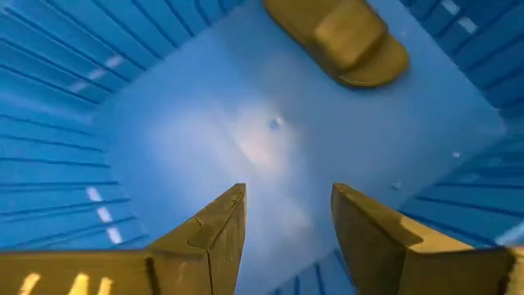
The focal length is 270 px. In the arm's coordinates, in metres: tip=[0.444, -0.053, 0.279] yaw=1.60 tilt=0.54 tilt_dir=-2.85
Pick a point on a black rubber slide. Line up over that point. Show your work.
Black rubber slide: pixel (344, 41)
Where the gripper would land: (302, 193)
Gap right in the picture: about 0.056 m
Gap up in the picture: about 0.184 m
Picture right, in the arm's axes = (cos(yaw), sin(yaw)) = (cos(1.60), sin(1.60)) = (-0.029, 1.000)
Picture up, in the arm's axes = (-sin(yaw), cos(yaw)) = (-1.000, -0.029)
Move = gap right * picture right + gap up * picture up = 0.056 * (-0.029, 1.000) + 0.184 * (-1.000, -0.029) = (-0.186, 0.051) m
Target = tip + move = (0.444, -0.053) + (-0.186, 0.051) = (0.258, -0.002) m
Distance to move = sqrt((-0.186)^2 + 0.051^2) = 0.193 m
Lined up before moving (within 0.02 m)? 0.193 >= 0.02, so no
